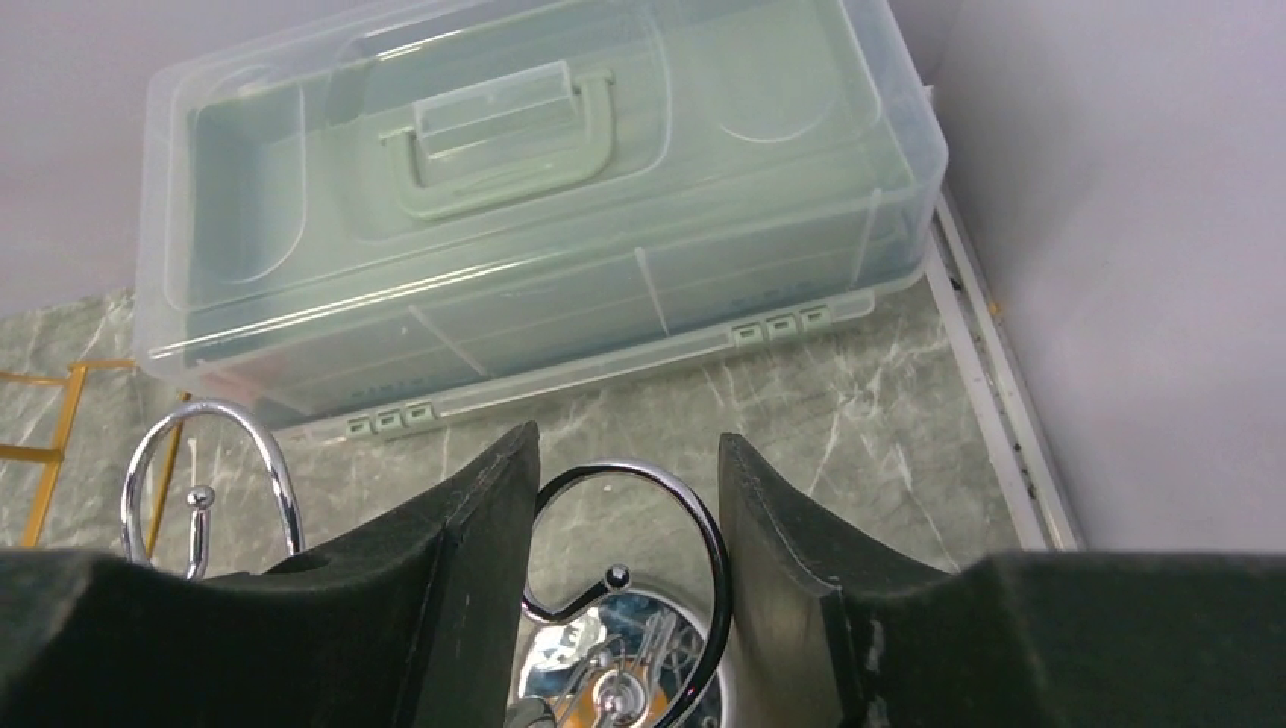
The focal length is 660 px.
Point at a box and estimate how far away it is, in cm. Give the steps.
Pixel: (502, 200)
Edge pixels: (141, 217), (928, 217)
Span in the image = 928 - 141 = 787 px
True span ≈ 41.1 cm
Depth = focal length * true span / span in the image = 660 * 41.1 / 787 = 34.5 cm
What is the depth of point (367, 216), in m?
0.322
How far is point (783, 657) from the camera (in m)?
0.077
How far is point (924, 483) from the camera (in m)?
0.449
